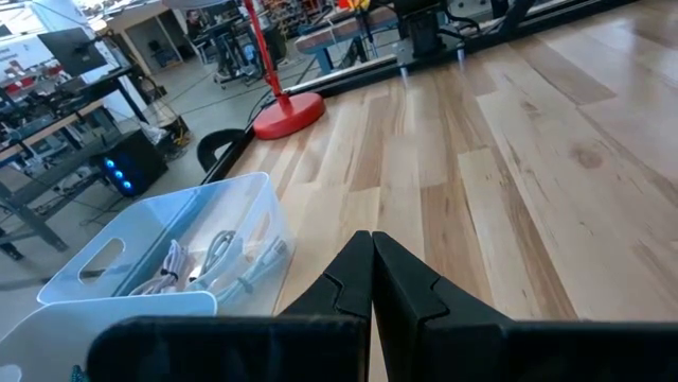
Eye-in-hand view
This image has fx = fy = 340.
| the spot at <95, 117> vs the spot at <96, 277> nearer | the spot at <96, 277> |
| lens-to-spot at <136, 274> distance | 38cm |
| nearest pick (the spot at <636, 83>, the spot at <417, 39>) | the spot at <636, 83> |
